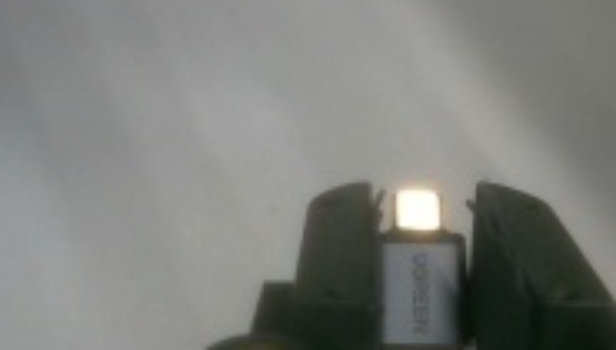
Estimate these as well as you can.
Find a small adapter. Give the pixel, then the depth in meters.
(421, 278), 0.089m

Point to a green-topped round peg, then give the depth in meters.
I can't find the green-topped round peg in this picture.

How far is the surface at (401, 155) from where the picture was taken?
Roughly 0.210m

